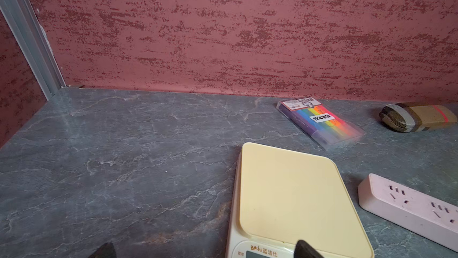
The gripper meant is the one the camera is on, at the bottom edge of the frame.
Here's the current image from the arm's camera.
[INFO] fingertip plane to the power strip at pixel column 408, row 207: 9.7 cm
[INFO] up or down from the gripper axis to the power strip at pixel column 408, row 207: down
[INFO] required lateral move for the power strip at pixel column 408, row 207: right
